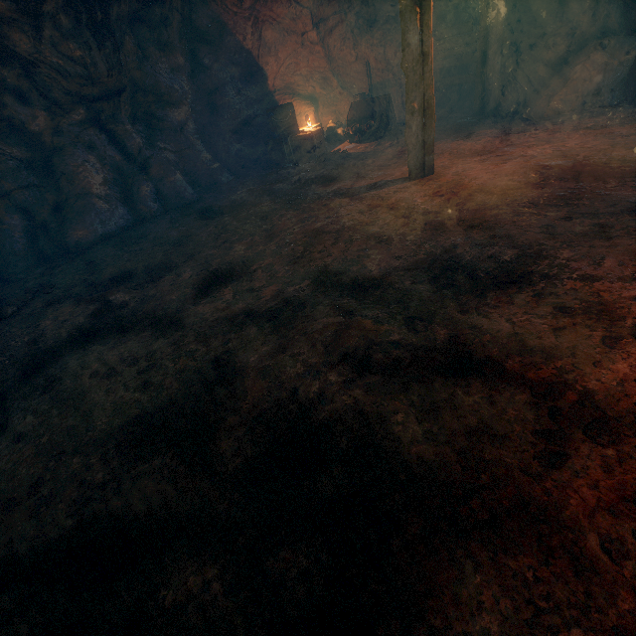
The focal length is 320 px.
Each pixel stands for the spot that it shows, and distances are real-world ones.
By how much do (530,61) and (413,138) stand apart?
6.71 metres

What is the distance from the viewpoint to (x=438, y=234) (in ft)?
15.9

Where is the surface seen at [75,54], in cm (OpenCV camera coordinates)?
(-558, -605, 730)

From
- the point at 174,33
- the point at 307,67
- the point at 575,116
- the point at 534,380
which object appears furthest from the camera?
the point at 307,67

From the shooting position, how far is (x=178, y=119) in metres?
10.6

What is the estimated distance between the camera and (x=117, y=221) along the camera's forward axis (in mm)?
9156

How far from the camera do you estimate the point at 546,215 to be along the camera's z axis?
14.4 ft

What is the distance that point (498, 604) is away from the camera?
5.38 feet

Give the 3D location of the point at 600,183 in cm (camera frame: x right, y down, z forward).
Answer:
(432, -206, 486)

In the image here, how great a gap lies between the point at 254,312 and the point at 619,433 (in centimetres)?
369

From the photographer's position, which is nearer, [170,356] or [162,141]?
[170,356]

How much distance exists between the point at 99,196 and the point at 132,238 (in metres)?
1.86

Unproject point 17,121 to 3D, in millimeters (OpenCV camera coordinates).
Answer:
(-7695, -5024, 8141)

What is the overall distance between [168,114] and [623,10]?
13.1 m

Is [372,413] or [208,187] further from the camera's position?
[208,187]

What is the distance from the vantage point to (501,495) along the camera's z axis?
6.64ft

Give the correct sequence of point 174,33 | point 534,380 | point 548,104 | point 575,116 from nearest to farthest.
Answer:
1. point 534,380
2. point 575,116
3. point 548,104
4. point 174,33

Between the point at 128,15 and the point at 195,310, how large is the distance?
342 inches

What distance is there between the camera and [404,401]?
262cm

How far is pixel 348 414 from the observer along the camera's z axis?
2656mm

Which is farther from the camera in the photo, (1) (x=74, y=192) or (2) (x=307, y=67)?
(2) (x=307, y=67)

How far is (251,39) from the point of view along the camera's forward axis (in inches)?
464

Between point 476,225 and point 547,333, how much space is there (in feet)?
8.02
